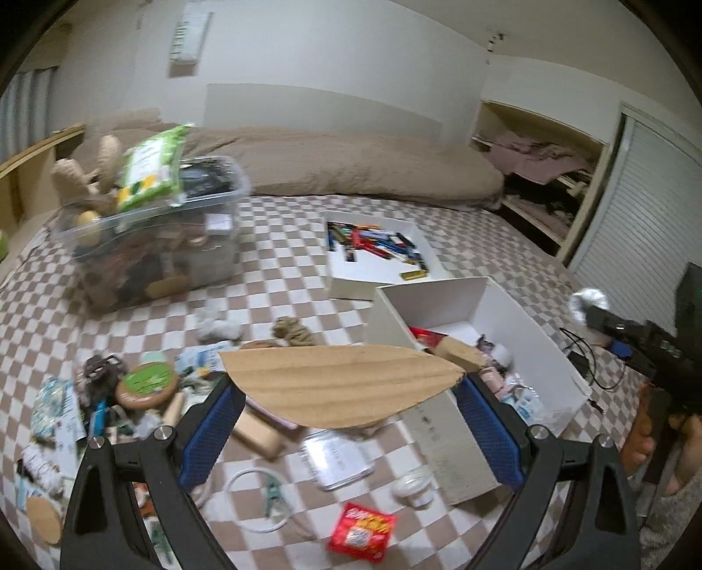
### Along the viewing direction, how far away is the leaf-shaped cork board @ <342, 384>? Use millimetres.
About 100 mm.

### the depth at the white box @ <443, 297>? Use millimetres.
About 460 mm.

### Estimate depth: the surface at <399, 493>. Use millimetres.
About 243 mm.

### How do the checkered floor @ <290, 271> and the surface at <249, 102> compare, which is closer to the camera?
The checkered floor @ <290, 271>.

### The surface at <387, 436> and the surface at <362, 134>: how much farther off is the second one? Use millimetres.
About 655 mm.

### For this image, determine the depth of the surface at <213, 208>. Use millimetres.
About 397 mm.

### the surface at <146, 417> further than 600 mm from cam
No.

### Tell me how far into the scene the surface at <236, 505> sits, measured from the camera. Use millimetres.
About 216 mm.

